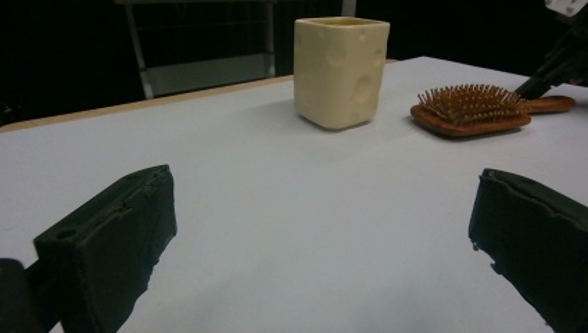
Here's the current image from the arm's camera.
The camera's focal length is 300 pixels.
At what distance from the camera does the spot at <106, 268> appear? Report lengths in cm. Approximately 6.2 cm.
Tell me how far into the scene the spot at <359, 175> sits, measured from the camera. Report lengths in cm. Its depth is about 26.8 cm.
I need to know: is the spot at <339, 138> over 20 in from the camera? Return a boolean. False
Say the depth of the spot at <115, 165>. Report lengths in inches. Maybe 11.1 in.
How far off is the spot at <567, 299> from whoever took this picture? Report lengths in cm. I'd estimate 6.4 cm.
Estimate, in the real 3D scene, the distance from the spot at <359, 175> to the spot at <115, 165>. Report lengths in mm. The distance is about 226 mm.
